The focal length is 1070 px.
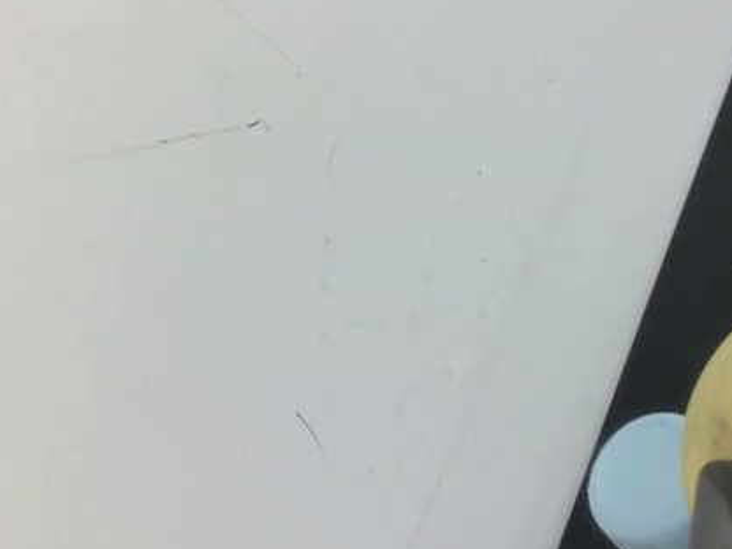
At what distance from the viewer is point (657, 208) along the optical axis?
0.70 metres

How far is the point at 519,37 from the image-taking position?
0.62m

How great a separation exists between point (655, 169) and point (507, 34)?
0.496ft

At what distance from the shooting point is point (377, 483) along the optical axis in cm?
59.9

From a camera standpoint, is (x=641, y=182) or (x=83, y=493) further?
(x=641, y=182)

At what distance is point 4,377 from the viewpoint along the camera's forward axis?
468mm

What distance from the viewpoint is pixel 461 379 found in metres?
0.63

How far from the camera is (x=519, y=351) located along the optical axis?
656mm

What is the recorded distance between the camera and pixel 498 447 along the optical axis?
2.166 feet

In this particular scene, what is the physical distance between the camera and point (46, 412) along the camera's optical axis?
18.86 inches

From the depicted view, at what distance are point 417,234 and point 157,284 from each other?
0.518 feet

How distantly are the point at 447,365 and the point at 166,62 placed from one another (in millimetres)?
242

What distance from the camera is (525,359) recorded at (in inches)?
25.99

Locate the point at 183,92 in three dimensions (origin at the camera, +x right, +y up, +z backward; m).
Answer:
(-0.086, 0.086, -0.506)

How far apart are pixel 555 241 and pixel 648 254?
0.08m

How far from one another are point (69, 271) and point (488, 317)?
25.8 centimetres

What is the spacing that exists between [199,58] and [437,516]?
298 mm

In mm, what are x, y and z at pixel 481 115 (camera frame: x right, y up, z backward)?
(65, 91, -607)

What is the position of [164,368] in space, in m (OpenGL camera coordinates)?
(-0.096, -0.045, -0.512)
